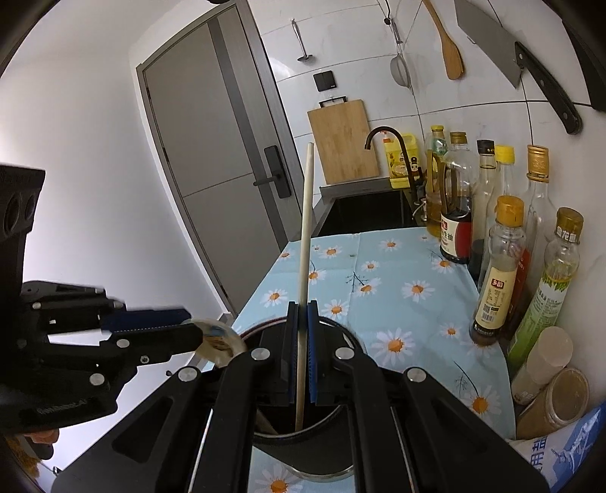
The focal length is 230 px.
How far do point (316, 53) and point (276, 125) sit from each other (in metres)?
0.415

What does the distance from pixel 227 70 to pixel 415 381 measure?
136.4 centimetres

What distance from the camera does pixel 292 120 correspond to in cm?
97.1

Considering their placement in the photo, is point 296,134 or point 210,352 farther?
point 296,134

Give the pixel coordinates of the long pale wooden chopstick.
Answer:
[305,243]

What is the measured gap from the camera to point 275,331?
0.095 meters

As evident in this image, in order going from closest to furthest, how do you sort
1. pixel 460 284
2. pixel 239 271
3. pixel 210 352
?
pixel 210 352 < pixel 460 284 < pixel 239 271

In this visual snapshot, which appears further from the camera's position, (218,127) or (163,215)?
(163,215)

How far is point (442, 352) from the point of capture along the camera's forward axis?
25.3 centimetres

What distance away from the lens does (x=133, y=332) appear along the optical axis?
0.092 m

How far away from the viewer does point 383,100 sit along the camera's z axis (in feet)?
2.633

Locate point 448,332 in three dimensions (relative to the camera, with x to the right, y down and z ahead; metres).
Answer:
(0.218, 0.118, 0.277)

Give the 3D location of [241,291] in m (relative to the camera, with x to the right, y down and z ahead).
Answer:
(-0.436, 0.295, 1.683)

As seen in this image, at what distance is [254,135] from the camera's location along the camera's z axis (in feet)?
3.519

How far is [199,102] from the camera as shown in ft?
3.388

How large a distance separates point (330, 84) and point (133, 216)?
4.285 feet

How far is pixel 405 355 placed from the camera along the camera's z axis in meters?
0.273

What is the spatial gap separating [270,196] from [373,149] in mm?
592
